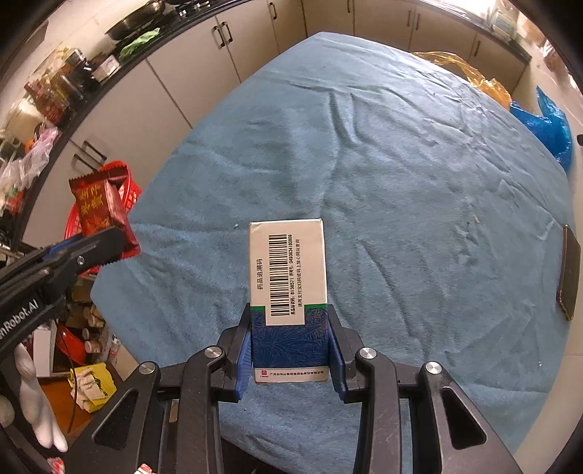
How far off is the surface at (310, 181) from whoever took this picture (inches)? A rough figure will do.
9

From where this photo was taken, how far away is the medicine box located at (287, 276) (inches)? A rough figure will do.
4

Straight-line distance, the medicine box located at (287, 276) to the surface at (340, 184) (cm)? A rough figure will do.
15

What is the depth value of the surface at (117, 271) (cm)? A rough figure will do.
22

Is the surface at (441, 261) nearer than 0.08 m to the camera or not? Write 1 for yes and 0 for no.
0

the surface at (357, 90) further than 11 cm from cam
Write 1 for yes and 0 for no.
1

